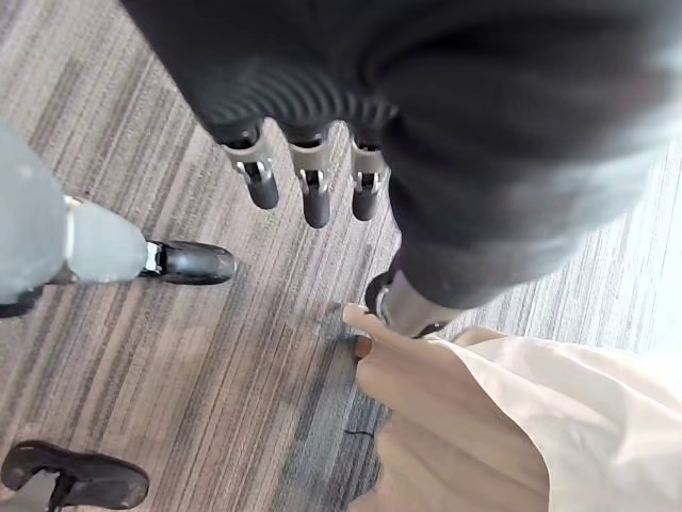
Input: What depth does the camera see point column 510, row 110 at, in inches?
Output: about 1.9 in
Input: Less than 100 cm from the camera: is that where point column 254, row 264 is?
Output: yes
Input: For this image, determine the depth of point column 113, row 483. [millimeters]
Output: about 461 mm
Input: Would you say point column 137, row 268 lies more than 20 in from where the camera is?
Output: no
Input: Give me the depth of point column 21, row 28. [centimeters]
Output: about 42.3 cm
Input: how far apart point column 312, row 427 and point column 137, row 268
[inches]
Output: about 16.9 in
